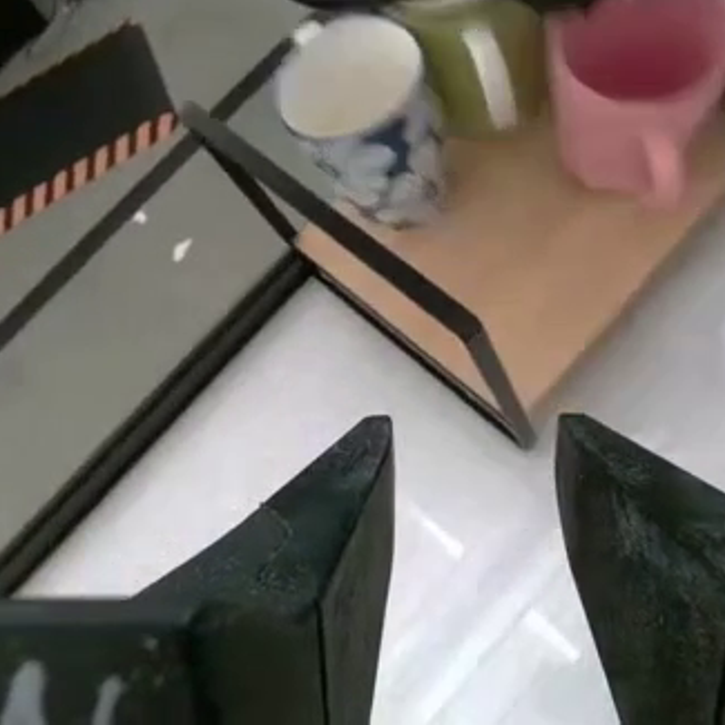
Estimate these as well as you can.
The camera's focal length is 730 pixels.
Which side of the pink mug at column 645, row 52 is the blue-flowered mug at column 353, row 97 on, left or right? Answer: Left
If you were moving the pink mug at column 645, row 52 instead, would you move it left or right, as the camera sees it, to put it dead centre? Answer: Left
